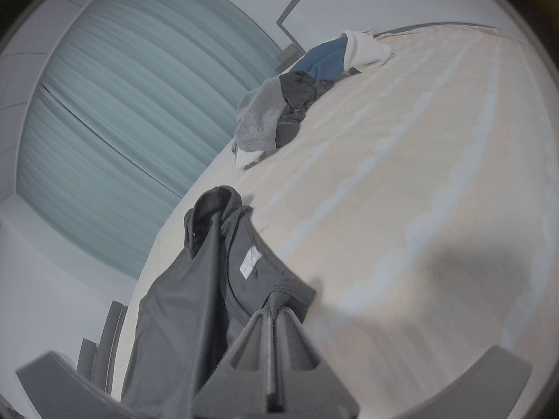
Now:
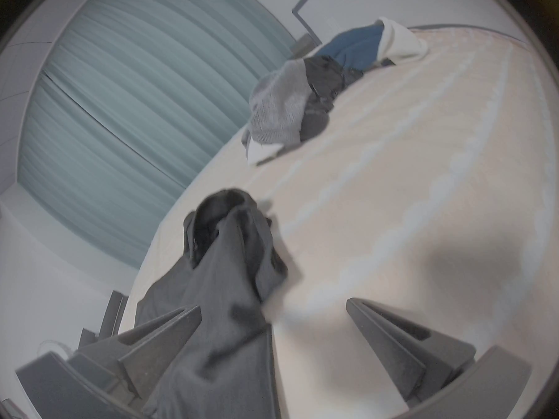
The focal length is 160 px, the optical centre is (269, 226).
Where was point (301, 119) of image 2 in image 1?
[275, 130]
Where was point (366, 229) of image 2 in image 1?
[311, 202]
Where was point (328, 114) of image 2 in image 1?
[300, 123]
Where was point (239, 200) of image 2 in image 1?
[228, 194]
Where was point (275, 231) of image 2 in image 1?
[253, 216]
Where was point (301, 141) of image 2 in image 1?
[277, 147]
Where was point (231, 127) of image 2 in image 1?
[224, 137]
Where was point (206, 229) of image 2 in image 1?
[203, 223]
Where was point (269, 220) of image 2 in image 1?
[250, 209]
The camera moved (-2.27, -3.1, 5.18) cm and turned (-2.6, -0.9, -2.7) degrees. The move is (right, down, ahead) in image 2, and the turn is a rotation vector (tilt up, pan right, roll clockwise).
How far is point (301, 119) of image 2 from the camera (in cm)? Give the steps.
Same point in image 1: (275, 130)
Lens distortion: too large to triangulate
Estimated depth ≈ 20.5 cm
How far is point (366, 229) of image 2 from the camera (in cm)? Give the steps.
Same point in image 1: (311, 202)
Lens distortion: too large to triangulate
Estimated depth ≈ 10.1 cm
